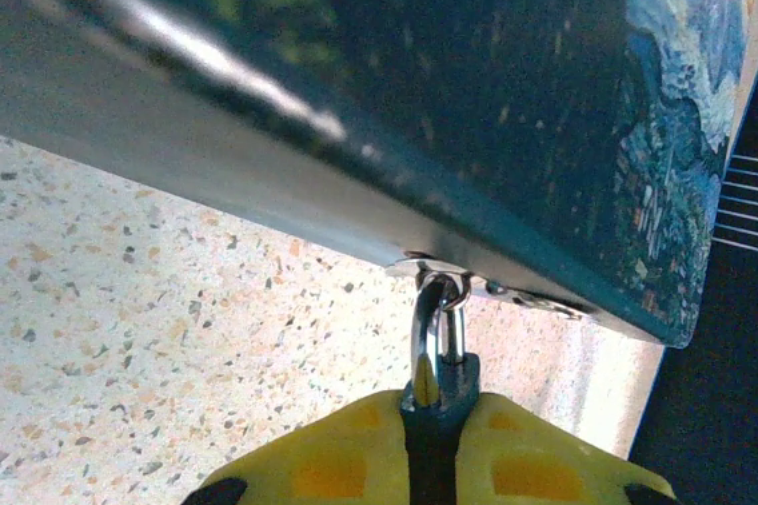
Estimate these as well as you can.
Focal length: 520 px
gripper lateral delta to the Starry Night tin box at (534, 74) (cm; use signs: + is right): +1.0
the padlock observed depth (cm): 8.5
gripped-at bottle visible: no
